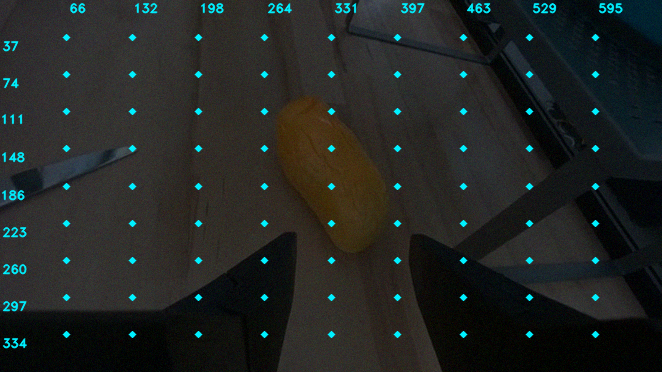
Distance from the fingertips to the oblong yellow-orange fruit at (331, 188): 4 inches.
